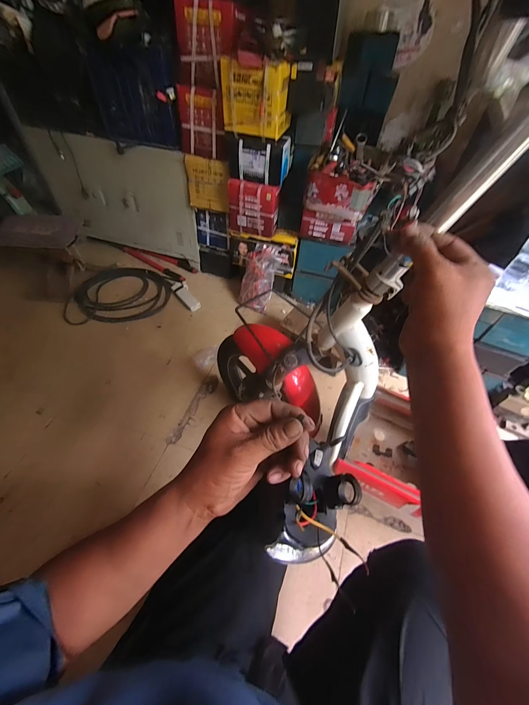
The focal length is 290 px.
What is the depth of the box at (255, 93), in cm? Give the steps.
Edge pixels: (265, 58), (265, 139)
Actual span ≈ 26.9 cm
Span in pixels = 139 - 58 = 81 px
Distance from the camera = focal length * actual span / span in pixels = 290 * 26.9 / 81 = 96.3 cm
